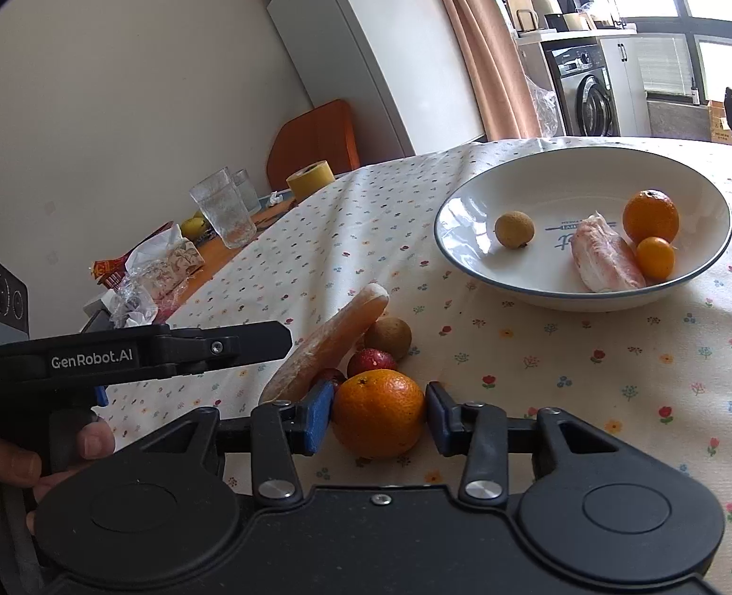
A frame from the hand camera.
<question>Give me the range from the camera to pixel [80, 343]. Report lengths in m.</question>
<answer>0.094</answer>
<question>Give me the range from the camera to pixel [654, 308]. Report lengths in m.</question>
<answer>0.142</answer>
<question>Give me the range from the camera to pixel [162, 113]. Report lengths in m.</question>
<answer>1.032</answer>
